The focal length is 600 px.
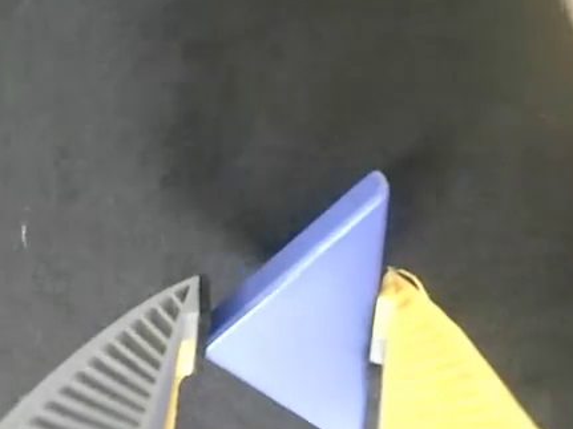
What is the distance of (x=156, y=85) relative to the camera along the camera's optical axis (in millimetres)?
129

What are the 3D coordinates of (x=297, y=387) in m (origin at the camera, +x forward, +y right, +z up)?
(0.135, 0.002, -0.038)

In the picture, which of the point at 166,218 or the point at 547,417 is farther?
the point at 547,417

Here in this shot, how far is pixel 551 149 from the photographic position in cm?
14.2

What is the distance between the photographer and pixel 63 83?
0.127m

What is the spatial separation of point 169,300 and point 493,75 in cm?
8.3

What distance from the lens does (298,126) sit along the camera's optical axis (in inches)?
5.33

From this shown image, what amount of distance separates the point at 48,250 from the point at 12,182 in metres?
0.019

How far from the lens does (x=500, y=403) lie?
0.095m

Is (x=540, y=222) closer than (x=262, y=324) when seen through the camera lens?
No

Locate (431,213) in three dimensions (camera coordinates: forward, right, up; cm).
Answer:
(14.8, 3.5, 0.0)

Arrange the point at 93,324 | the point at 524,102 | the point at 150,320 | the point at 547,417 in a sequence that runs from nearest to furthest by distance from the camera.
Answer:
the point at 150,320, the point at 524,102, the point at 93,324, the point at 547,417

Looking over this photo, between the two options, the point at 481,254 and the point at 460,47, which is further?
the point at 481,254

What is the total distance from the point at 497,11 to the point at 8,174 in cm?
11.3

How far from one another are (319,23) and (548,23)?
0.047 m

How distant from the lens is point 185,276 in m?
0.152

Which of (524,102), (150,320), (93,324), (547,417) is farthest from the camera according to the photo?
(547,417)

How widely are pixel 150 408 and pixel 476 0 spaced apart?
9.9 cm

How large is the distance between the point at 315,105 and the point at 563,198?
0.210 feet

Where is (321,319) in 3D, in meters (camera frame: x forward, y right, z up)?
(0.127, 0.007, -0.022)

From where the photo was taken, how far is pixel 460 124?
137mm

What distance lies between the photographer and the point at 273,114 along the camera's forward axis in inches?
5.27

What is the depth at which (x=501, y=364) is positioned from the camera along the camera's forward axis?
0.569 feet
